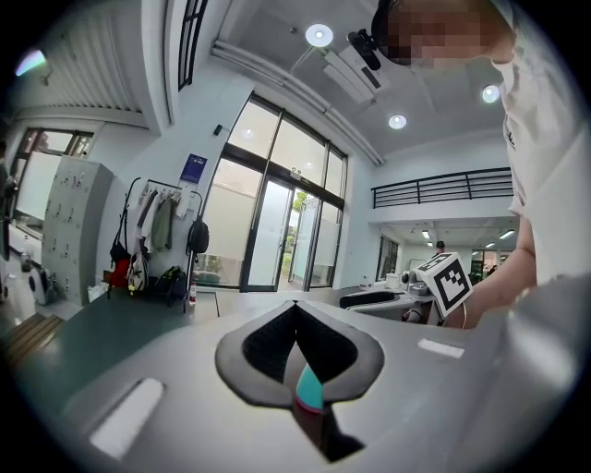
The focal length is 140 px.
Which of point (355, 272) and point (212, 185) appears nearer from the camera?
point (212, 185)

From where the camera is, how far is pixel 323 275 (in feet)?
12.302

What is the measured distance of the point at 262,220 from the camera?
8.955 ft

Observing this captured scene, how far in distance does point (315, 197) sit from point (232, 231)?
2.181 meters

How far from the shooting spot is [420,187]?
327.8cm

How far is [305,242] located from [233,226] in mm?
1860

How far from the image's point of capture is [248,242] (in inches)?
100.40

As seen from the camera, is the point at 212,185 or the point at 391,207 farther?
the point at 391,207

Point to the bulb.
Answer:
(311, 391)

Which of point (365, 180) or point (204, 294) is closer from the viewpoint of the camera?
point (204, 294)

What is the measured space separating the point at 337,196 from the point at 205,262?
3.657 meters

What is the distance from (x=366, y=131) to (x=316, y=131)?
2.075 meters

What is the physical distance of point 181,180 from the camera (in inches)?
64.46

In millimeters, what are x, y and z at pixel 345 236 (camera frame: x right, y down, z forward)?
(1438, 106, 3838)

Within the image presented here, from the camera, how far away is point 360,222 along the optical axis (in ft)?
13.774

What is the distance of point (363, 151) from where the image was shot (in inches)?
164.12

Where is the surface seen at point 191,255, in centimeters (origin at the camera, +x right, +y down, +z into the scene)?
(-135.4, 29.2, 158.1)

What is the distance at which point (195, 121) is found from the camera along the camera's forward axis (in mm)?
1637
